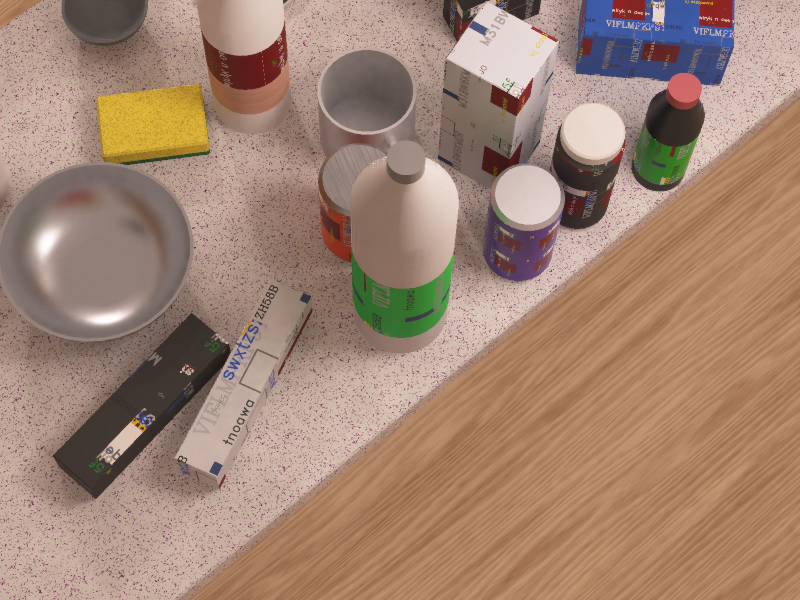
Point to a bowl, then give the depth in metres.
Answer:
[95, 252], 1.654 metres

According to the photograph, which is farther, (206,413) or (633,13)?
(633,13)

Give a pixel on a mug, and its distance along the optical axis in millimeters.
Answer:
(366, 100), 1720 millimeters

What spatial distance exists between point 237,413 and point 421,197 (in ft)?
0.99

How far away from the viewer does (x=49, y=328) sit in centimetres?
159.0

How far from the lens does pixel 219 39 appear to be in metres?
1.55

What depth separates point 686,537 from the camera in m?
2.50

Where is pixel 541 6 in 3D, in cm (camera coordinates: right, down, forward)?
(14.2, -29.4, 176.8)

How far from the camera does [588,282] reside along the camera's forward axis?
2.65m

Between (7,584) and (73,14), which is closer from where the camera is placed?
(7,584)

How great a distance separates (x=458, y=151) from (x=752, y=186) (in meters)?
1.16

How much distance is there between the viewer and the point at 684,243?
105.34 inches

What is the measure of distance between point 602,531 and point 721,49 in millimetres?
1006

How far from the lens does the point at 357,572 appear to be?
2476 millimetres

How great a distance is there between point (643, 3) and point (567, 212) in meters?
0.22

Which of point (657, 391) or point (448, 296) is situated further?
point (657, 391)

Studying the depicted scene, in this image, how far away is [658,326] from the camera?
2623 mm

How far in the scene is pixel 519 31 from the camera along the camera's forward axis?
153.2 cm

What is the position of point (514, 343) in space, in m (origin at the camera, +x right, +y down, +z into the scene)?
(0.170, 0.064, 2.610)
